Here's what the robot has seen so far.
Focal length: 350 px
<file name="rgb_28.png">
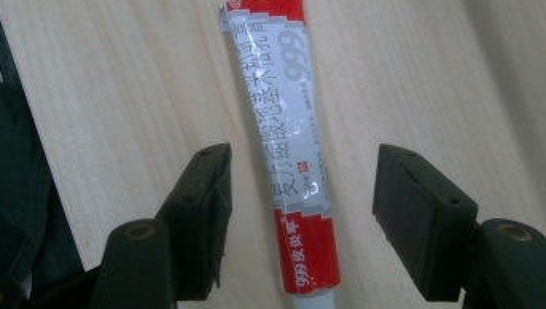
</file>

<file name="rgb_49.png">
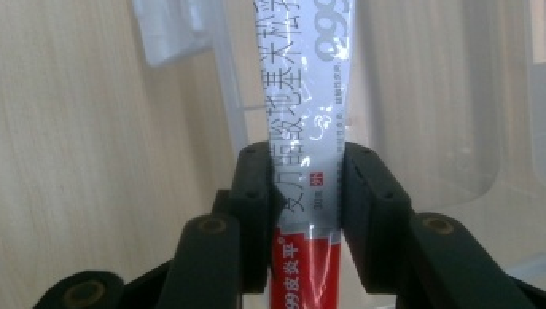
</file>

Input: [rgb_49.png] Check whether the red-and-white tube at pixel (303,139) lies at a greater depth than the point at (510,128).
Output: no
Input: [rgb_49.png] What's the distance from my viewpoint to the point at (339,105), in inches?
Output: 3.4
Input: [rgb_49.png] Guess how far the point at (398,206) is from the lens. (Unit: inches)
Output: 2.9
